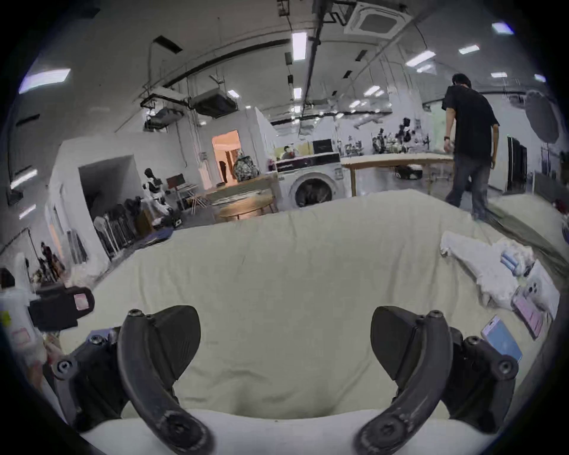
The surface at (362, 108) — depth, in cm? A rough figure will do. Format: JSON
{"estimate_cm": 593}

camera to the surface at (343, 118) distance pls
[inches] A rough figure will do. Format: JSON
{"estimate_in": 242}

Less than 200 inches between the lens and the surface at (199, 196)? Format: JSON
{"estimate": true}

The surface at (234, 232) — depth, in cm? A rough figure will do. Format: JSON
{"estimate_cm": 85}

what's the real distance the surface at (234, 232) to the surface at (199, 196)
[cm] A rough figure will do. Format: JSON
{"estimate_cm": 103}

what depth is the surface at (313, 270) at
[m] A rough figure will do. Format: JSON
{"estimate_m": 0.47}

